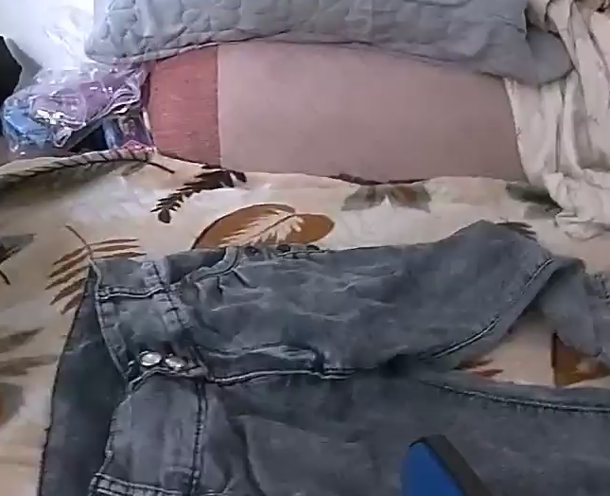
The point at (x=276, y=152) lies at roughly 774 mm from the camera.
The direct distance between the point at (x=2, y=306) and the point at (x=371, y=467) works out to 370 mm.
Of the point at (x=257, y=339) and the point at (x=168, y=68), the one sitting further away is the point at (x=168, y=68).
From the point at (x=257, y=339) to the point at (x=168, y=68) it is 464 mm.
